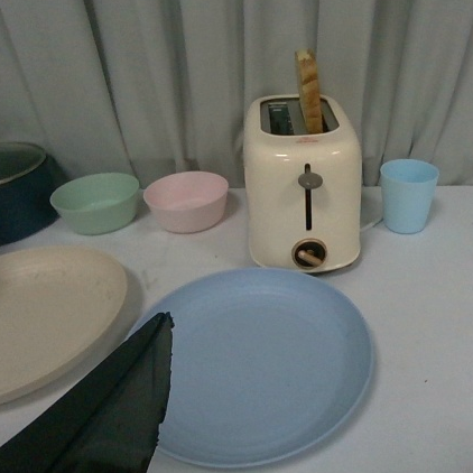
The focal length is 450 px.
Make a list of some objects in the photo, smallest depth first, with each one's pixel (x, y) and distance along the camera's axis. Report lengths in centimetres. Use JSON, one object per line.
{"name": "blue plate", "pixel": [267, 364], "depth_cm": 41.6}
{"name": "cream toaster", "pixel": [303, 188], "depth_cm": 46.7}
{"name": "bread slice", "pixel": [306, 65], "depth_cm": 49.7}
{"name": "blue cup", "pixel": [407, 186], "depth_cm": 57.6}
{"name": "pink bowl", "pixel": [188, 202], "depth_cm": 68.8}
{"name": "green bowl", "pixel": [105, 202], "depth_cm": 69.0}

